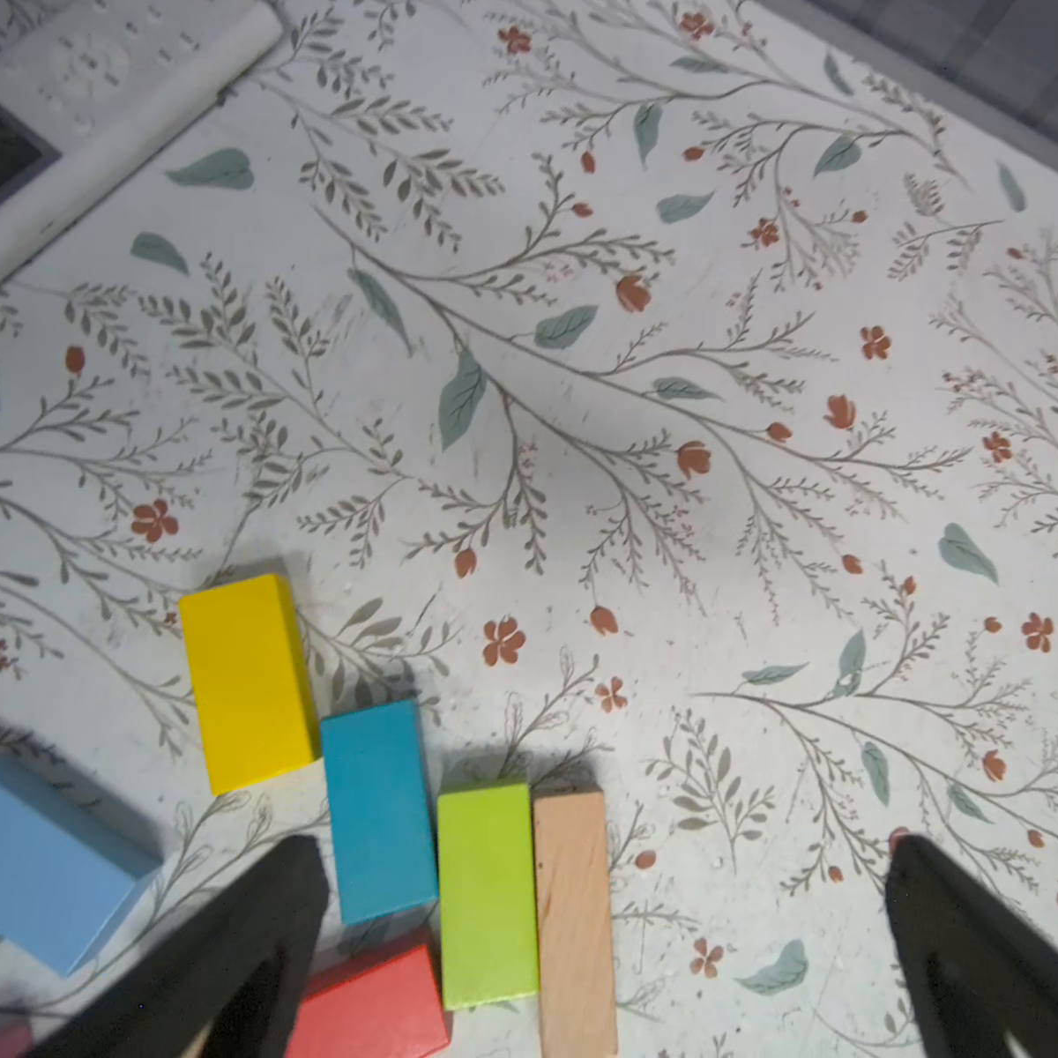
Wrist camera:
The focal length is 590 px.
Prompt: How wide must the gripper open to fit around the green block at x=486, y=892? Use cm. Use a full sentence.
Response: The green block at x=486, y=892 measures 3.1 cm across.

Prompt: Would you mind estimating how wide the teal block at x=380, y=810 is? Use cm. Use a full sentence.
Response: The real-world width of the teal block at x=380, y=810 is close to 3.1 cm.

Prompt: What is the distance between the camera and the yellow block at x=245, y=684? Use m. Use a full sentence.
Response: The yellow block at x=245, y=684 is at a depth of 0.192 m.

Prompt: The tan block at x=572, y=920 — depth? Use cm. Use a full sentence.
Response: Relative to the camera, the tan block at x=572, y=920 sits at a depth of 19.7 cm.

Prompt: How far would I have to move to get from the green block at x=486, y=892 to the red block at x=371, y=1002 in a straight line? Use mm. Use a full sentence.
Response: In the real scene, the green block at x=486, y=892 and the red block at x=371, y=1002 are separated by 43 mm, point to point.

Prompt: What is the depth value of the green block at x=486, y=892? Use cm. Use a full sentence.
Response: In camera coordinates, the green block at x=486, y=892 has a depth of 19.4 cm.

